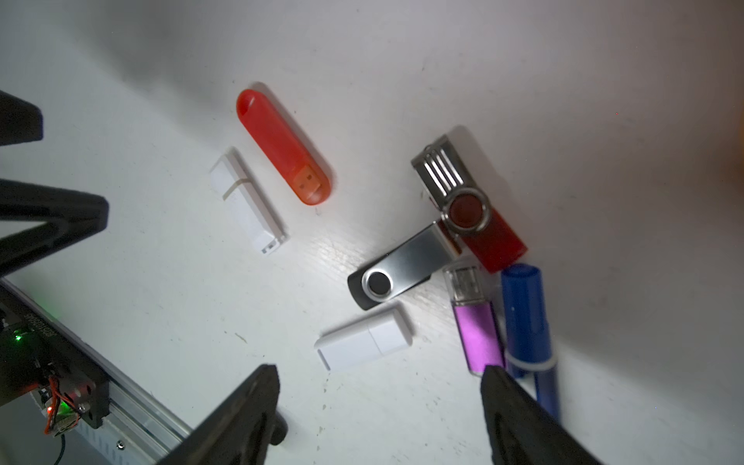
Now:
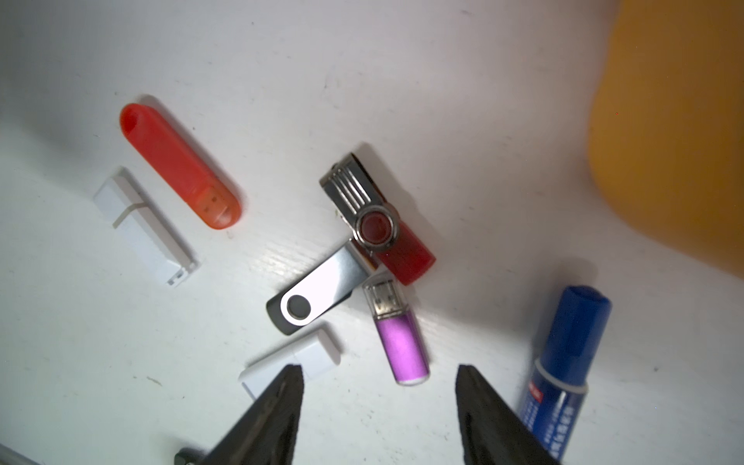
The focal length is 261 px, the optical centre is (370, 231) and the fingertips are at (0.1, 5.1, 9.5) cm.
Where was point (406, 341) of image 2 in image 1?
[484, 331]
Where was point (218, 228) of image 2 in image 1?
[309, 204]
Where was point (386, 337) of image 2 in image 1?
[463, 325]
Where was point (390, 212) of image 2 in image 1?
[482, 196]
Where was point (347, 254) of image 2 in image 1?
[430, 237]
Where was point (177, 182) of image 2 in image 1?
[279, 160]
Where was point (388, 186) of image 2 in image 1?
[480, 170]
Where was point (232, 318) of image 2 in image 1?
[312, 289]
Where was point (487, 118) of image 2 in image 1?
[603, 97]
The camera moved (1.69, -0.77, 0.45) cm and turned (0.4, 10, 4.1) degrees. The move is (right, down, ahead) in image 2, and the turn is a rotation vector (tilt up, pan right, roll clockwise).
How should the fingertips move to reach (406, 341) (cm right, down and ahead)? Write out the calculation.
Match in image 1: (484, 331)
Lens distortion: small
With the camera's turn undone = (484, 331) rotated by (-0.4, -10, -4.1) degrees = (440, 321)
Disparity in x = 440 - 406 = 34 px
Pixels from centre = 440 - 370 = 70 px
Depth = (focal length * move right - pixels from centre * move ahead) / disparity = (261 * 1.69 - 70 * 0.45) / 34 = (441.09 - 31.5) / 34 = 409.59 / 34 = 12.0 cm
Right of the camera ~ 1.7 cm
Down from the camera ~ 4.7 cm
Offset = (right, down, depth) - fingertips = (1.7, 4.7, 12.0) - (0.1, 5.1, 9.5) = (1.6, -0.4, 2.5) cm
Between the fingers? no
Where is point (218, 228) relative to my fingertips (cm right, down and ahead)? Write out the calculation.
Match in image 1: (309, 204)
Lens distortion: small
With the camera's turn undone = (309, 204) rotated by (-0.4, -10, -4.1) degrees = (257, 211)
Disparity in x = 257 - 218 = 39 px
Pixels from centre = 257 - 370 = -113 px
Depth = (focal length * move right - pixels from centre * move ahead) / disparity = (261 * 1.69 - (-113) * 0.45) / 39 = (441.09 - (-50.85)) / 39 = 491.94 / 39 = 12.6 cm
Right of the camera = (x - centre x) * depth / focal length = (218 - 370) * 12.6 / 261 = -7.3 cm
Down from the camera = (y - centre y) * depth / focal length = (228 - 231) * 12.6 / 261 = -0.1 cm
Offset = (right, down, depth) - fingertips = (-7.3, -0.1, 12.6) - (0.1, 5.1, 9.5) = (-7.4, -5.2, 3.1) cm
Between the fingers? no
